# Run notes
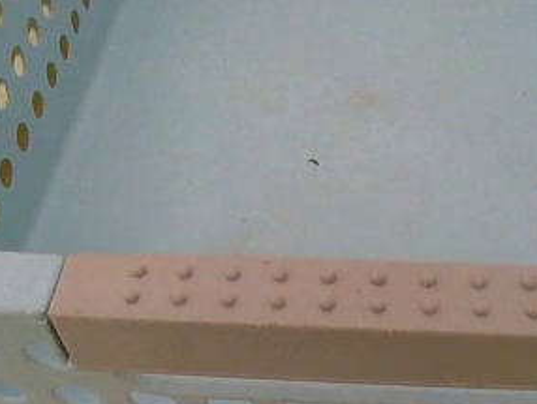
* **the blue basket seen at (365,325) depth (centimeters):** 9.1
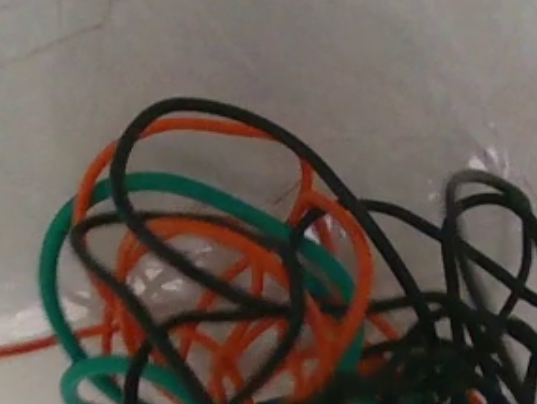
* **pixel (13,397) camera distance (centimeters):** 13.6
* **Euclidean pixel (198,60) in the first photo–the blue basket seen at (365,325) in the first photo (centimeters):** 19.8
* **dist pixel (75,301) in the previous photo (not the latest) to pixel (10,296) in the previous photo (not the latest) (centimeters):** 1.0
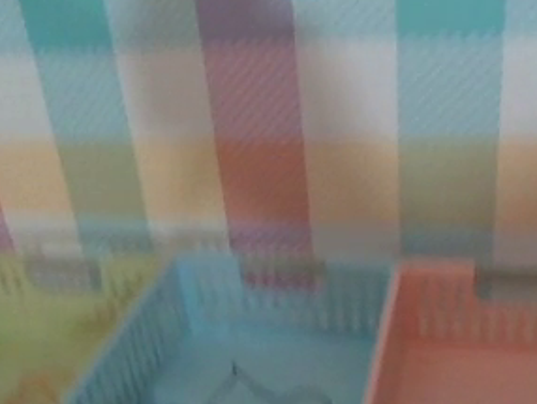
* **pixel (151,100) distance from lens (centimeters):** 71.9
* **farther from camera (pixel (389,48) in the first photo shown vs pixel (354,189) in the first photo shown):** pixel (389,48) in the first photo shown
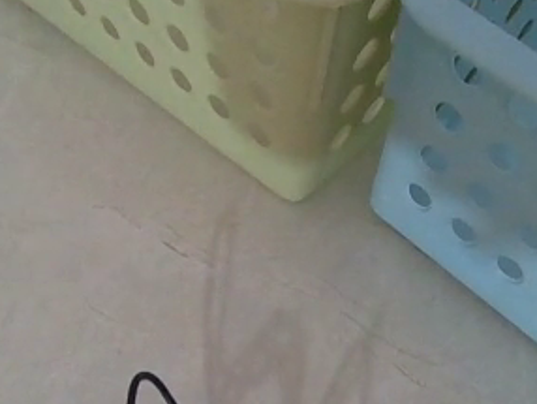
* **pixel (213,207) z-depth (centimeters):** 21.5
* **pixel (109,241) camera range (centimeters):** 20.6
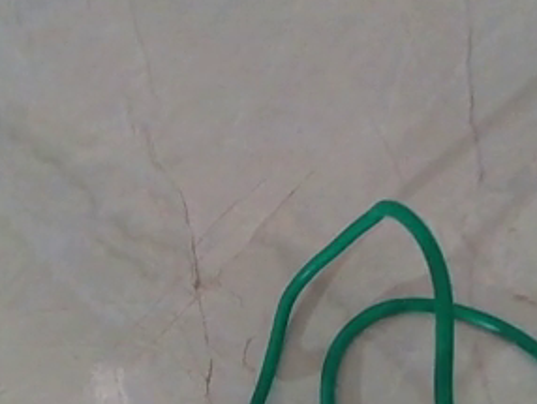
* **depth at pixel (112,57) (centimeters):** 20.6
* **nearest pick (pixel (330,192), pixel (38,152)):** pixel (330,192)
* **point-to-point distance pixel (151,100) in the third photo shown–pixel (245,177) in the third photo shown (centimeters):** 11.6
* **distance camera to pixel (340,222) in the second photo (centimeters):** 12.0
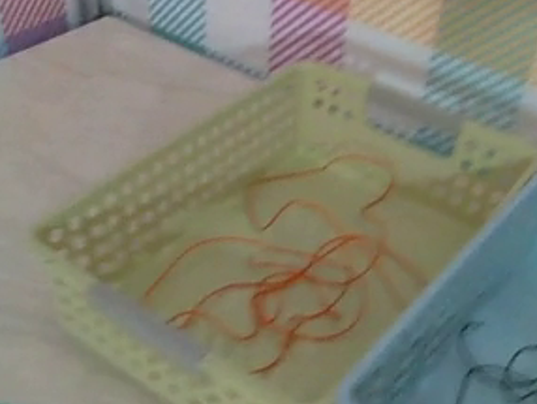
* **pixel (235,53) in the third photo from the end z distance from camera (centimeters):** 18.2
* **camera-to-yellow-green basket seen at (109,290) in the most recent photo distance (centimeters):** 39.0
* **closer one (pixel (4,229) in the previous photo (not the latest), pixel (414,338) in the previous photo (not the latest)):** pixel (414,338) in the previous photo (not the latest)
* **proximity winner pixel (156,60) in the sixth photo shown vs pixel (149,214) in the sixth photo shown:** pixel (149,214) in the sixth photo shown
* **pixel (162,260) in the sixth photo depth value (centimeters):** 52.3
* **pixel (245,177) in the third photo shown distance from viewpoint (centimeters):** 72.9
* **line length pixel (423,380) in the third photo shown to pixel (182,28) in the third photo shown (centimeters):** 37.4
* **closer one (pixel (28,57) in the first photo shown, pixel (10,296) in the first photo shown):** pixel (10,296) in the first photo shown
